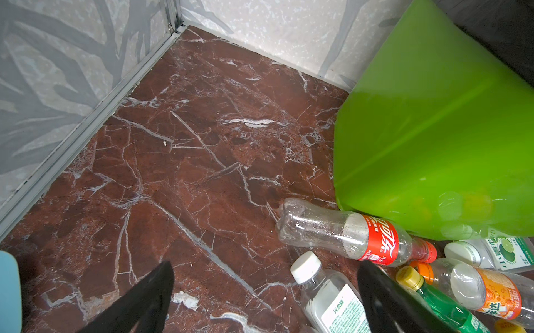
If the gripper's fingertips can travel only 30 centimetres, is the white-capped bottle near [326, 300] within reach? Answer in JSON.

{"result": true}

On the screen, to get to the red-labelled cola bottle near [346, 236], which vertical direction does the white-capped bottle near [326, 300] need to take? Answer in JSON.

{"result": "up"}

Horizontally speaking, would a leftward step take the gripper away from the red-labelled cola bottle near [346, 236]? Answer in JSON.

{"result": true}

